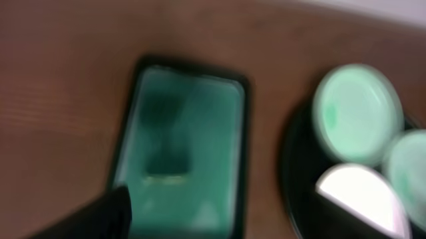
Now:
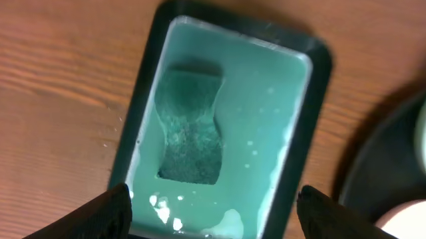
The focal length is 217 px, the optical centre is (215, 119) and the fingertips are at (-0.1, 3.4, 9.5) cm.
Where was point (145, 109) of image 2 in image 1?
[130, 130]
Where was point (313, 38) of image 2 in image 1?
[237, 71]
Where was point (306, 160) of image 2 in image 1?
[251, 156]
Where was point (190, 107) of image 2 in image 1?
[164, 122]
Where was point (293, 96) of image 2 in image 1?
[234, 111]
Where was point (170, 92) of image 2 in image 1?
[148, 113]
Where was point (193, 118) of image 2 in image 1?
[167, 129]
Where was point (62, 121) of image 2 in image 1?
[58, 151]
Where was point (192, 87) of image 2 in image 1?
[164, 108]
